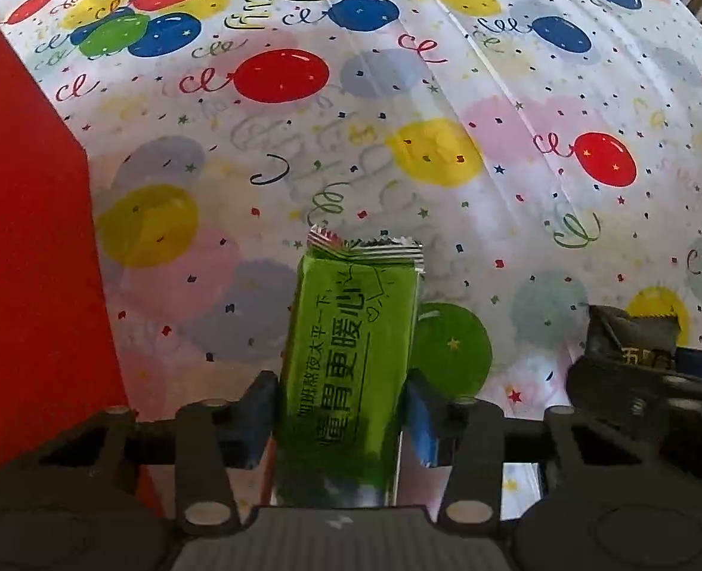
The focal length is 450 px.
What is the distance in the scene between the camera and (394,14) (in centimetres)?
23.9

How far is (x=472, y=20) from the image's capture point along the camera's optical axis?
0.790 ft

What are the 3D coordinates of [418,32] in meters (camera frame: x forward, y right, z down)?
(0.233, 0.041, -0.149)

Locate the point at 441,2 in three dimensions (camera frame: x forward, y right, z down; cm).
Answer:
(24.6, 6.0, -18.4)

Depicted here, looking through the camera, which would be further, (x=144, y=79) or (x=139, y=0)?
(x=139, y=0)

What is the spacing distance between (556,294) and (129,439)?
17.1 cm

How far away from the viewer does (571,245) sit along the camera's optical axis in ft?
0.623

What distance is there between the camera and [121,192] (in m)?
0.193

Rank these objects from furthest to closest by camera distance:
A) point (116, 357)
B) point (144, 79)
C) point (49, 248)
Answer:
point (144, 79), point (116, 357), point (49, 248)

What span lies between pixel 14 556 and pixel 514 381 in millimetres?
171

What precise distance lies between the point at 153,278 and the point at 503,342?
14.9cm

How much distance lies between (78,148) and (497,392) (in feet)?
0.733

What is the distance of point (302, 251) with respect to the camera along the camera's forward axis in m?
0.185

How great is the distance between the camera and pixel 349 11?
238mm

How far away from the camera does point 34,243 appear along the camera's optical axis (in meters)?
0.124

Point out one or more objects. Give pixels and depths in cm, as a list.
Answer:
- green snack bar (353, 349): 14.6 cm
- red box (5, 248): 10.4 cm

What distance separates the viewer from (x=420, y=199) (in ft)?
0.639

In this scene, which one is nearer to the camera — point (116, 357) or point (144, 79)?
point (116, 357)
